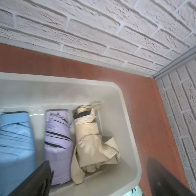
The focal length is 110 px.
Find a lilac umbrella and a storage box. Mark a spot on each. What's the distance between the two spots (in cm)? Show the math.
Lilac umbrella: pixel (57, 144), depth ≈ 26.1 cm
Storage box: pixel (131, 135), depth ≈ 24.6 cm
Offset across the image ≈ 17.4 cm
Depth offset = 26.1 − 24.6 = 1.5 cm
Distance = √(offset across the image² + depth offset²) = √(17.4² + 1.5²) = 17.5 cm
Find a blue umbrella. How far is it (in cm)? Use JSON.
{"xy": [14, 144], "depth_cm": 22.8}
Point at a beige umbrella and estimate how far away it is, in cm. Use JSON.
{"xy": [91, 144], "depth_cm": 27.5}
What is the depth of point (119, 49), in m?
0.474
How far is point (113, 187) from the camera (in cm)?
20.3
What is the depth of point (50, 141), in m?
0.259
